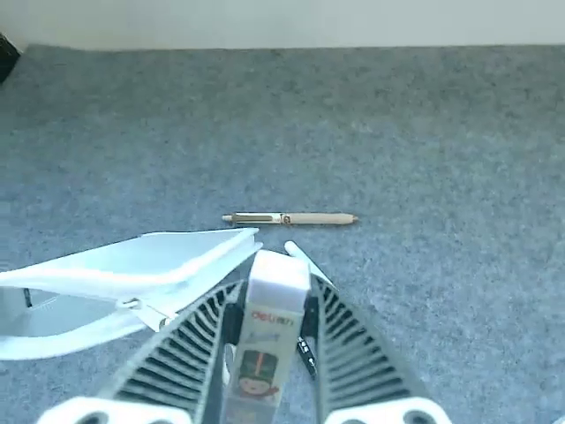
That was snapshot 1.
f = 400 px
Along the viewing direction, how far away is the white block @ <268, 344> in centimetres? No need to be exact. 12
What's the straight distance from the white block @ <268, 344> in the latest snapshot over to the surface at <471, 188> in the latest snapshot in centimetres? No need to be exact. 32
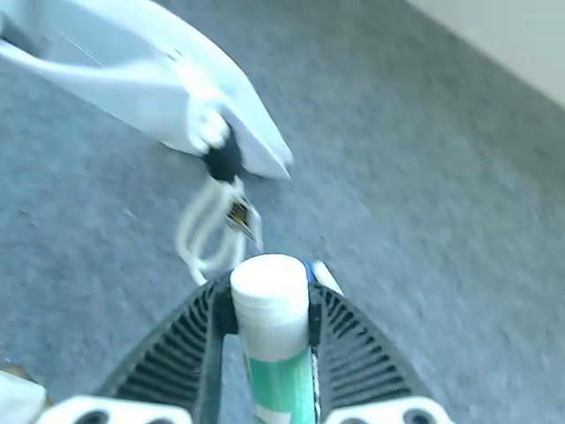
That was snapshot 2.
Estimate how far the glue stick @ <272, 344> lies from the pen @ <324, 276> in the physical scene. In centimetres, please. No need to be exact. 19
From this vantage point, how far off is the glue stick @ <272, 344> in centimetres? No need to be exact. 11
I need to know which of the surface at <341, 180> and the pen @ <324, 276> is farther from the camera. surface at <341, 180>
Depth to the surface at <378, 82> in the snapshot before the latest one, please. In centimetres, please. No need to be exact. 46
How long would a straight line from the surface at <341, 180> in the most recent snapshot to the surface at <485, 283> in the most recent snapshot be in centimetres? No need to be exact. 14
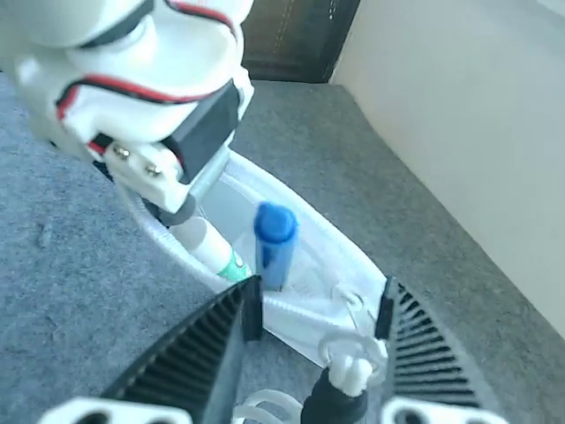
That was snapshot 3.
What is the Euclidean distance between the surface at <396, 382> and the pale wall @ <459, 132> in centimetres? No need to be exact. 48
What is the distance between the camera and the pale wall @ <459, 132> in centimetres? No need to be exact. 50
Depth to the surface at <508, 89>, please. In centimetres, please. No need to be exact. 44
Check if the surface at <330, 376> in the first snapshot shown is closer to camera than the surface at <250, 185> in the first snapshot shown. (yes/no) Yes.
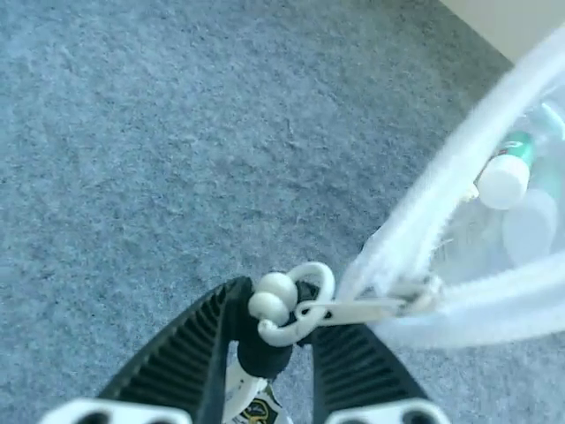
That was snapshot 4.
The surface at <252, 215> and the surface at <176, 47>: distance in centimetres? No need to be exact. 15
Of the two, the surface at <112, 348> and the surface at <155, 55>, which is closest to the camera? surface at <112, 348>
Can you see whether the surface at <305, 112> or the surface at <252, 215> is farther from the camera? surface at <305, 112>
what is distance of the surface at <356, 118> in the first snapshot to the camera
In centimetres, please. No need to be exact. 44
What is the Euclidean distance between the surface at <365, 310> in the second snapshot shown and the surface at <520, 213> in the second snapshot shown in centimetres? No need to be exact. 17
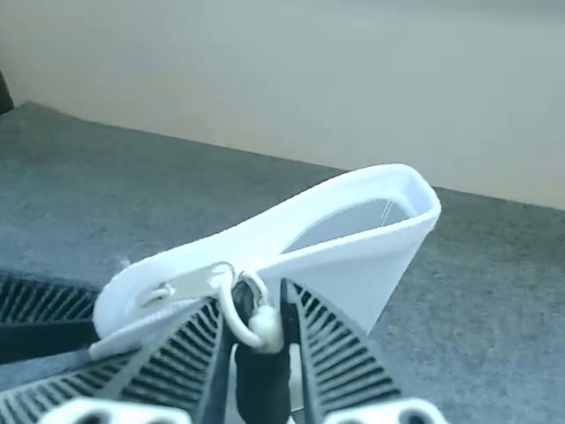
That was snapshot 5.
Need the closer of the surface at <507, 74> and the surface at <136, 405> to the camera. surface at <136, 405>
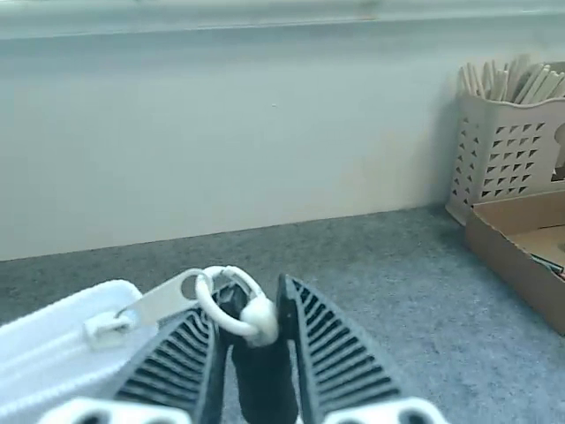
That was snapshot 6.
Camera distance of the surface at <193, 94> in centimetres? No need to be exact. 56
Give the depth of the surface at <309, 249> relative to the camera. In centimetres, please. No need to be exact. 62
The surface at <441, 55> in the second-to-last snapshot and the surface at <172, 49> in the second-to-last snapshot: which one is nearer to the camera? surface at <441, 55> in the second-to-last snapshot
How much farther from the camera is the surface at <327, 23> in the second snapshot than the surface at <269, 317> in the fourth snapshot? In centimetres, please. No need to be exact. 33
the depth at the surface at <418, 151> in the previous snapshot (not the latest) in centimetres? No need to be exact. 49
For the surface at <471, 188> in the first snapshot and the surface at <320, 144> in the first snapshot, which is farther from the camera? surface at <320, 144> in the first snapshot
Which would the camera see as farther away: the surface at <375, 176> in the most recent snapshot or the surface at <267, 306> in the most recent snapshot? surface at <375, 176> in the most recent snapshot
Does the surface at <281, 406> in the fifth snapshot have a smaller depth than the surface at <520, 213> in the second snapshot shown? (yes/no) Yes.
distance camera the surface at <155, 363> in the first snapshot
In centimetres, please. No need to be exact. 9
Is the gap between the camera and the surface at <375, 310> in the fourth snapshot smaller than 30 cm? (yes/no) Yes.
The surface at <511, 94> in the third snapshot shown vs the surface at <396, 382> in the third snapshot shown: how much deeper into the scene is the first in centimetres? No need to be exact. 36
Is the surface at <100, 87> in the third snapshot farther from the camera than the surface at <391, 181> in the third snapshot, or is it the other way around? surface at <391, 181> in the third snapshot
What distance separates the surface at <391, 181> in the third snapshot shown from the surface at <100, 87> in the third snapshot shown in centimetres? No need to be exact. 46
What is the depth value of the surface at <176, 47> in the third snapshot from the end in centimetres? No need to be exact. 31
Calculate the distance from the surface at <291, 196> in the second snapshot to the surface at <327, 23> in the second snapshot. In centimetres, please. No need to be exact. 22
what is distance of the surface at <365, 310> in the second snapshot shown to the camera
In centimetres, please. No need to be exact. 30
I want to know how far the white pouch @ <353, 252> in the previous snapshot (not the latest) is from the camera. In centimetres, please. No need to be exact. 16
